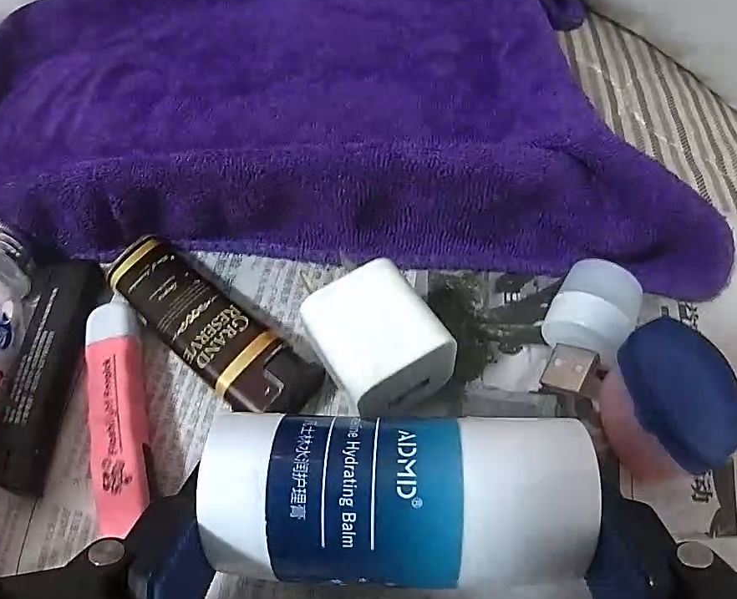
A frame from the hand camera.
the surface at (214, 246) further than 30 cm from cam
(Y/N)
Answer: N
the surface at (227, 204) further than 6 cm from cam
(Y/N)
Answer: Y
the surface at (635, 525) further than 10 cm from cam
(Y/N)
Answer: N
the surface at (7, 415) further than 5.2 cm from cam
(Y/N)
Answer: Y
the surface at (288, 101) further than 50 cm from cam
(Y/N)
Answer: N
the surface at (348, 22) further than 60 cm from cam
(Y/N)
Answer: N
